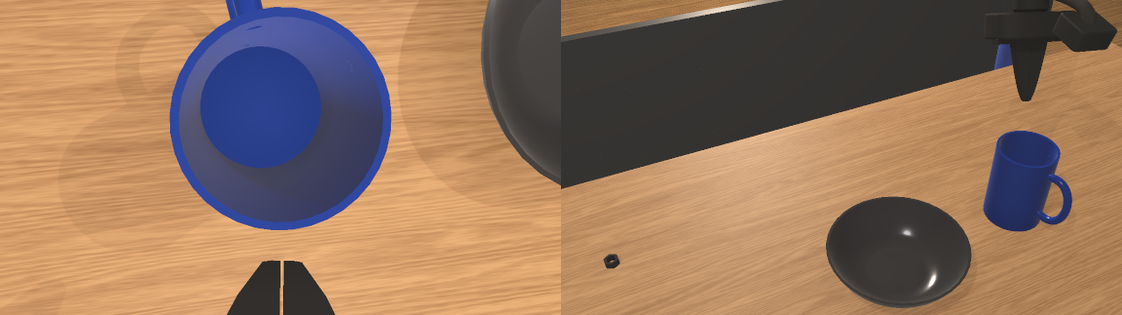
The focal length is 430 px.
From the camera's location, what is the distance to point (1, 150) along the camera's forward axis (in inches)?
9.27

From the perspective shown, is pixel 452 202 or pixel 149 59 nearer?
pixel 149 59

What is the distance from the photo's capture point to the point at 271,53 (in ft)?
0.787

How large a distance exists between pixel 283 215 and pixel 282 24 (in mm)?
70

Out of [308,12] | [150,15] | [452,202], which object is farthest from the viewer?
[452,202]

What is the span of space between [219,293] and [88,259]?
8.0 cm

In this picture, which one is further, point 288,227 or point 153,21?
point 153,21

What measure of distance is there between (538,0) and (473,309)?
0.654 feet

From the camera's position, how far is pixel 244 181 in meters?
0.204

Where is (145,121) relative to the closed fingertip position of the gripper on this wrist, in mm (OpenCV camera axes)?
(-77, -46, 141)

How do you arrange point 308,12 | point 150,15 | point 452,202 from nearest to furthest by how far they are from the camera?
point 308,12
point 150,15
point 452,202

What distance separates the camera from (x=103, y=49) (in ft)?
0.765

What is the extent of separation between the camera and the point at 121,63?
235 millimetres

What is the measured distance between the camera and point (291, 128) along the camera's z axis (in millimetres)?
248

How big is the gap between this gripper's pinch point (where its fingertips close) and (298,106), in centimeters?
15.7

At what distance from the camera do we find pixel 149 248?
25.4cm

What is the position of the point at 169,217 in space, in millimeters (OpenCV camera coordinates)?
(-65, 35, 252)

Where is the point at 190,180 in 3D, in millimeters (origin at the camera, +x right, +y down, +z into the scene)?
(-30, 8, 143)

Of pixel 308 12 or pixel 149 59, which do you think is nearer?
pixel 308 12

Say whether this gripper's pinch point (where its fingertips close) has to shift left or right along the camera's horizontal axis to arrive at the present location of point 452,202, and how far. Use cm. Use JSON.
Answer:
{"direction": "right", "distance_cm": 10.9}

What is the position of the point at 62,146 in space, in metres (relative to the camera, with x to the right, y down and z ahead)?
(-0.122, -0.006, 0.239)

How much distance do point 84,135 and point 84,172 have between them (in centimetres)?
2.1

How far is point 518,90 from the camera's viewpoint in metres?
0.260

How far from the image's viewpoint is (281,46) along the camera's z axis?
22.6 centimetres

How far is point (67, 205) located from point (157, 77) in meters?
0.090

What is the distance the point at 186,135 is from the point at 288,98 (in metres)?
0.097
